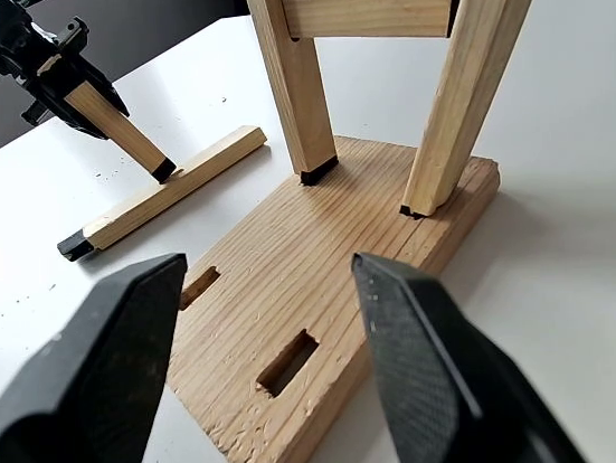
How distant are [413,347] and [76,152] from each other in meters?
0.59

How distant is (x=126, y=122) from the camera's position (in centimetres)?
30.5

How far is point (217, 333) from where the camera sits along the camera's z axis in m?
0.19

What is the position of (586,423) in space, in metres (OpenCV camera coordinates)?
(0.114, 0.079, 0.145)

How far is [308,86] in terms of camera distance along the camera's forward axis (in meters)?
0.23

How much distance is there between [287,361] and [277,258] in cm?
6.7

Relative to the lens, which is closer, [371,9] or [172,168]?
[371,9]

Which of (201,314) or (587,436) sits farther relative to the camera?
(201,314)

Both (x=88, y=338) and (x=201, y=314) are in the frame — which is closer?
(x=88, y=338)

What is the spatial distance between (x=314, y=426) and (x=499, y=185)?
196 millimetres

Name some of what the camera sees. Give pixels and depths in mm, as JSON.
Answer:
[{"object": "tilted short crossbar", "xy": [116, 126], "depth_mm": 300}]

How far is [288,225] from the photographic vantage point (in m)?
0.24

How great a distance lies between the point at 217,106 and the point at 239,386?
421 mm

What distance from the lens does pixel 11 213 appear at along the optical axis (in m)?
0.41

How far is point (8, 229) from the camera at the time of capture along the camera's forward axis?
38.4 cm

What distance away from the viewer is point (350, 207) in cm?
23.5

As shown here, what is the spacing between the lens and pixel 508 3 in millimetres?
138

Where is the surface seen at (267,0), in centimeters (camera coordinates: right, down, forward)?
(-2.4, -13.3, 19.9)
